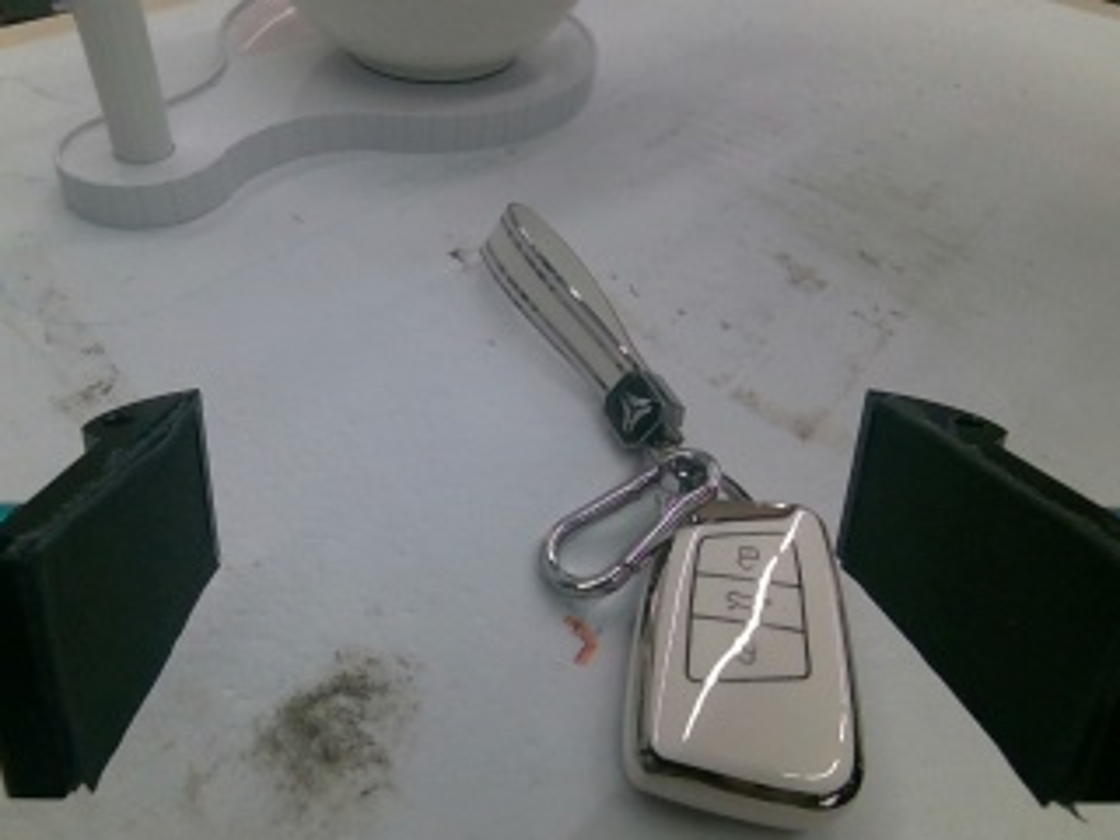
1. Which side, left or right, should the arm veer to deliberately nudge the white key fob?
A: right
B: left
A
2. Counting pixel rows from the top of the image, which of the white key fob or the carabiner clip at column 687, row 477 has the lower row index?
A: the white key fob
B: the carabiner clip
B
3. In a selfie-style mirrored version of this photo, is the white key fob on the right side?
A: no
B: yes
A
